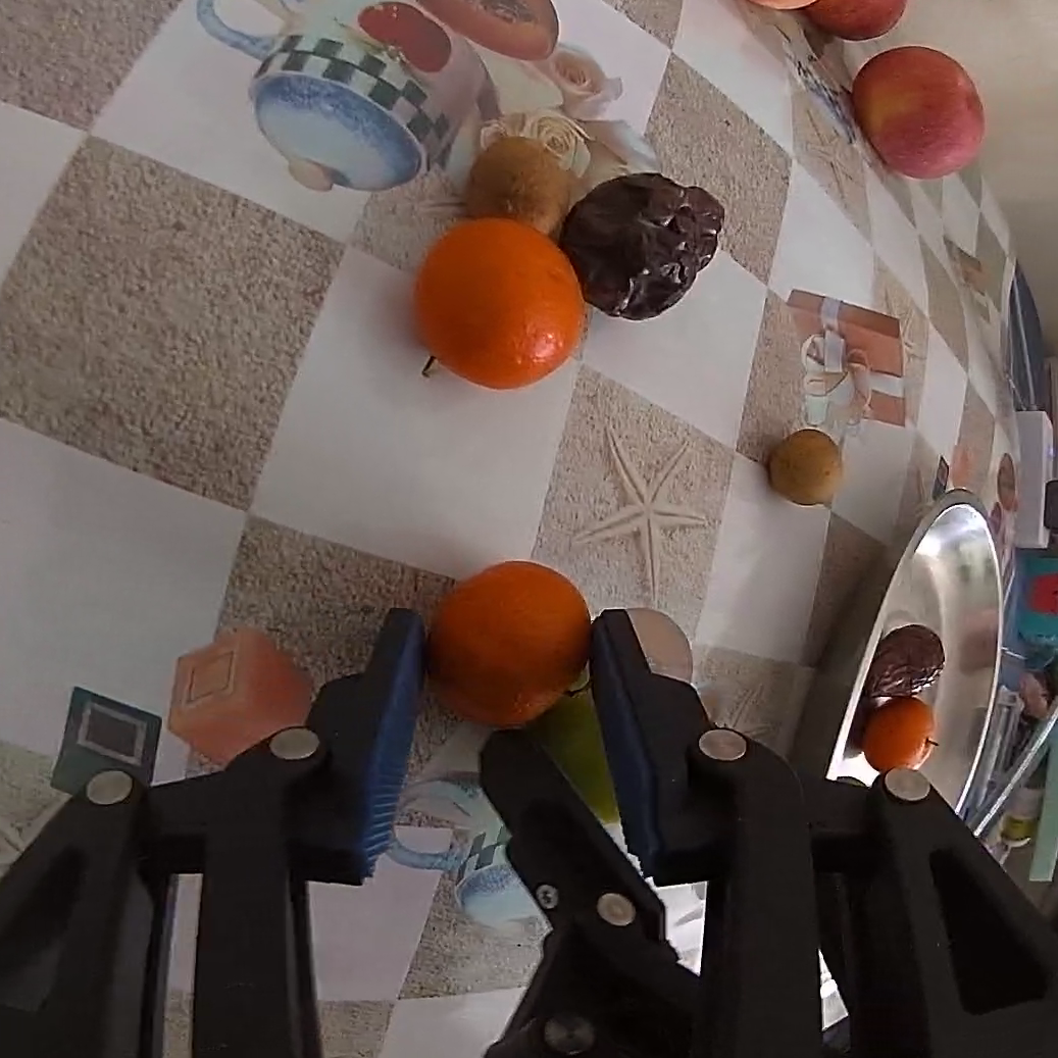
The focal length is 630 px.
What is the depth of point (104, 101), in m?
0.097
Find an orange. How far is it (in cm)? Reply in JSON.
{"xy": [497, 293], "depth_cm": 11.4}
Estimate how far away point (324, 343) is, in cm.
12.4
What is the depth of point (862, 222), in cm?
23.1
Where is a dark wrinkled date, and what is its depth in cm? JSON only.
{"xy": [639, 238], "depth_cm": 12.9}
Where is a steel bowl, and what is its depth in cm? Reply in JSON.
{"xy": [945, 583], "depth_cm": 27.5}
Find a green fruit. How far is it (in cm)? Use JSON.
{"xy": [570, 735], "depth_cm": 12.3}
